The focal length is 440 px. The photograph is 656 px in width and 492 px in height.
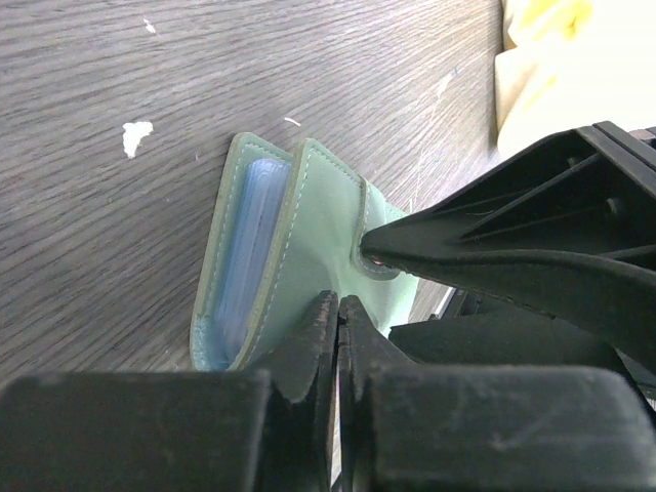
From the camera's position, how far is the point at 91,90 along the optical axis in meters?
0.10

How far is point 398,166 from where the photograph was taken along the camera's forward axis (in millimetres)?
245

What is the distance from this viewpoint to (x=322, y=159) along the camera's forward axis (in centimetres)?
13.5

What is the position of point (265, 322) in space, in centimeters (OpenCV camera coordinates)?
(-1.7, 2.1, 12.2)

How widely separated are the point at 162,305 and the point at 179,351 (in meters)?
0.02

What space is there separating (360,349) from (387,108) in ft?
0.54

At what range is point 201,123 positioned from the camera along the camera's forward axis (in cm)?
12.8

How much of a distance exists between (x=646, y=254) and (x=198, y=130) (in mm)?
116

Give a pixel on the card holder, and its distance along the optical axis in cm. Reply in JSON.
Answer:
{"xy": [281, 231], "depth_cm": 12.4}

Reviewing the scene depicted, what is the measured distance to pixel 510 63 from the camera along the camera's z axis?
0.39m

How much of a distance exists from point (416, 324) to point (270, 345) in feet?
0.26

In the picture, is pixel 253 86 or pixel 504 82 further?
pixel 504 82

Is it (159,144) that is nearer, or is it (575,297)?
(575,297)

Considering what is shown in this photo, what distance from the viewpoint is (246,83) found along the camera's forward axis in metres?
0.14

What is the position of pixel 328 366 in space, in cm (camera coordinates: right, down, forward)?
(0.0, 2.5, 9.2)

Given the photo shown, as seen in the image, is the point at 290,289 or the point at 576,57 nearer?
the point at 290,289

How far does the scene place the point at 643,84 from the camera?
0.47 meters

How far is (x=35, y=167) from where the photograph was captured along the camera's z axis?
9.3 centimetres
